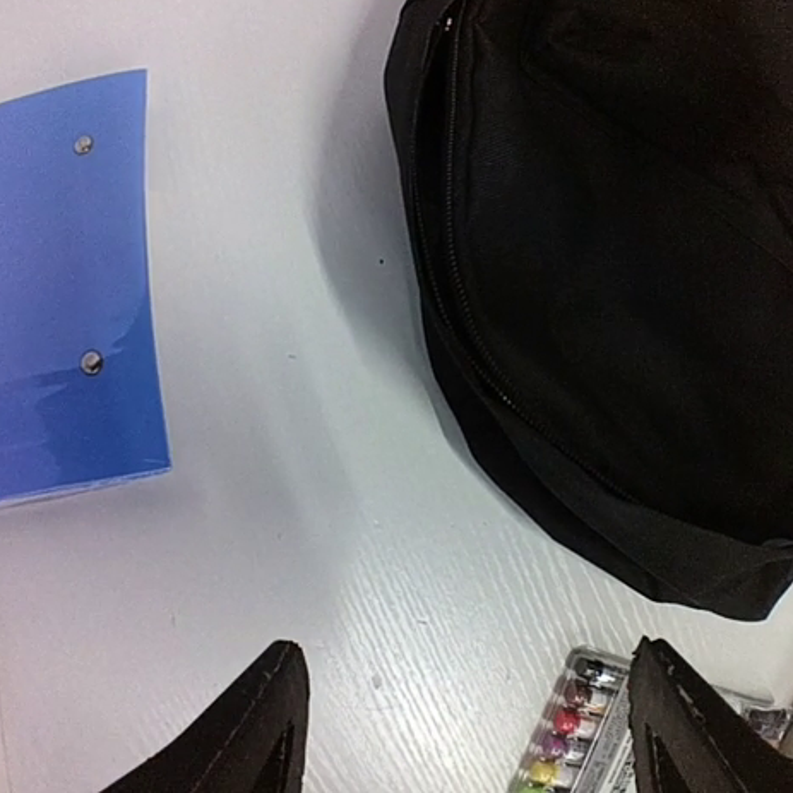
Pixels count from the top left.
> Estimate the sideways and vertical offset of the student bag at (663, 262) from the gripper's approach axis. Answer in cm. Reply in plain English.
The in-plane displacement from the gripper axis to the student bag at (663, 262) amounts to 8.6 cm to the right and 2.1 cm up.
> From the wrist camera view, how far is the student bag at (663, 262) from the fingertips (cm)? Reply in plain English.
The separation between the fingertips and the student bag at (663, 262) measures 21.3 cm.
